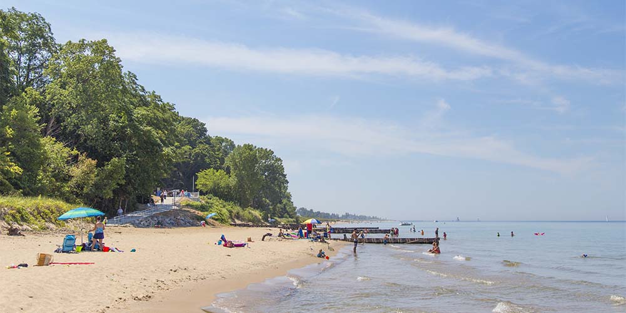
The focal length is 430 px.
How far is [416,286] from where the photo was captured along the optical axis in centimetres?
2025

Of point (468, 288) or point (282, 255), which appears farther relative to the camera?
point (282, 255)

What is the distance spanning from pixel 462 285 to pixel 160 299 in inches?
578

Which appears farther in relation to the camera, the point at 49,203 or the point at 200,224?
the point at 200,224

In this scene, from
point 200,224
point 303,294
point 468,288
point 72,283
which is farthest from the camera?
point 200,224

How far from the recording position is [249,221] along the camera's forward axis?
7144 cm

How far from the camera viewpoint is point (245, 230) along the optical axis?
5316 cm

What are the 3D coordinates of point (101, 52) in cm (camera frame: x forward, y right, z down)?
(4059, -2016, -991)

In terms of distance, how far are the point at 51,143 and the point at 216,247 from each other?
1991 centimetres

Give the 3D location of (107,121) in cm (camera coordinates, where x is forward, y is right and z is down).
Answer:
(4256, -2051, -347)

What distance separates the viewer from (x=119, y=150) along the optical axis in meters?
41.4

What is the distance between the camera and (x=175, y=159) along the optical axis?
52250 millimetres

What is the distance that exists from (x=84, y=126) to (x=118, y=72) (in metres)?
6.21

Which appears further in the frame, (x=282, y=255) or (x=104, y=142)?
(x=104, y=142)

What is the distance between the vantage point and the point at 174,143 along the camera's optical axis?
5812 centimetres

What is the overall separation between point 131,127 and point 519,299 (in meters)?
37.8

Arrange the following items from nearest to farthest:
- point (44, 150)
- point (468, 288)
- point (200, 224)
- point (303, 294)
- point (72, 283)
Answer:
point (72, 283) → point (303, 294) → point (468, 288) → point (44, 150) → point (200, 224)

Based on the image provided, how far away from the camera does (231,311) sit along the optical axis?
1231 cm

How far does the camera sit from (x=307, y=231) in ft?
153

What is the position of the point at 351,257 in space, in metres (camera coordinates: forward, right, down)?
(33.62, 3.03, 7.97)

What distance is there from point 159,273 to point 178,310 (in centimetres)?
469

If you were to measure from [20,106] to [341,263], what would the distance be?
87.5 feet

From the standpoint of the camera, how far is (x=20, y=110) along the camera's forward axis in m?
31.3
